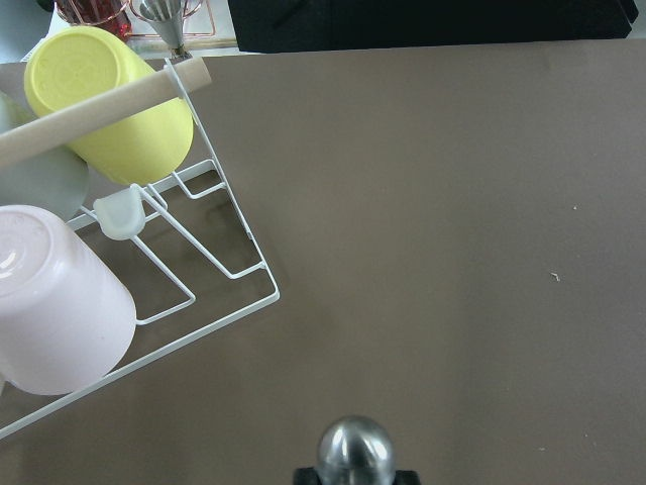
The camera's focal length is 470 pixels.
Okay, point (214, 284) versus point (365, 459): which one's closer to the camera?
Point (365, 459).
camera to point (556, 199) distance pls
381 millimetres.
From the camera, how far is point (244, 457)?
311 millimetres.
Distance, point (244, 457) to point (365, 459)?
177 millimetres.
